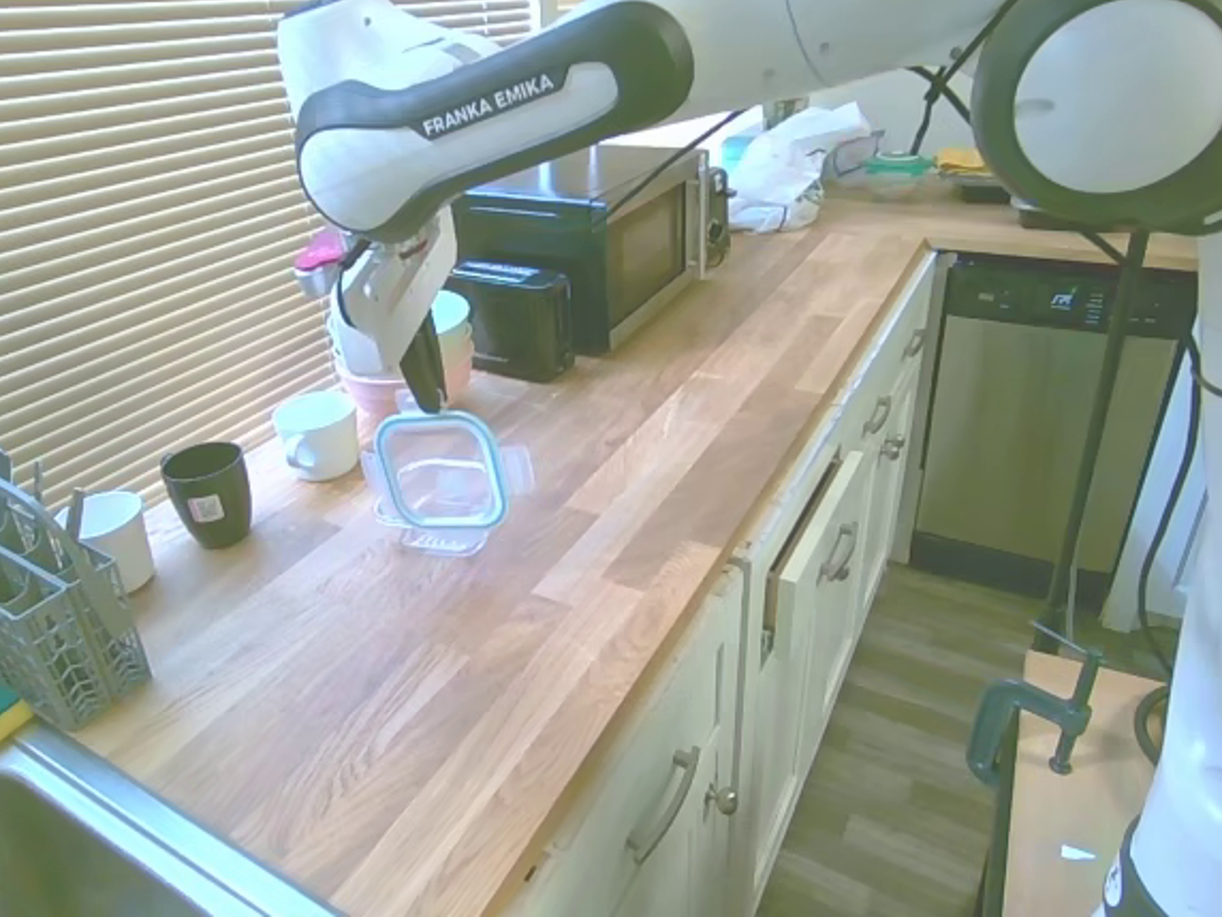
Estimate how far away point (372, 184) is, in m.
0.489
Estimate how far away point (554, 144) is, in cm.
44.6
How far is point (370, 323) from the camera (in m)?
0.620
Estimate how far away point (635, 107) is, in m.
0.423
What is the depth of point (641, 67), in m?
0.411
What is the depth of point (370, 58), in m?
0.568
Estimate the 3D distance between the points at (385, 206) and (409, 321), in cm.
19.2
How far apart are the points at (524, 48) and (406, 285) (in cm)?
28.6
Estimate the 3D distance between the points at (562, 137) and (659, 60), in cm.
6.3
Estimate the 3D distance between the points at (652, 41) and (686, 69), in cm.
2.3
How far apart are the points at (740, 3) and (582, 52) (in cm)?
7.8
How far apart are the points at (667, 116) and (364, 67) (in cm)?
24.4
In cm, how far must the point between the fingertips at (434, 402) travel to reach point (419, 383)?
3.4
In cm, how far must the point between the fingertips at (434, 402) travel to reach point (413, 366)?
5.5
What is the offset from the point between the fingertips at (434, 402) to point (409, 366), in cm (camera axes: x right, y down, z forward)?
-1.7, -3.2, -4.2
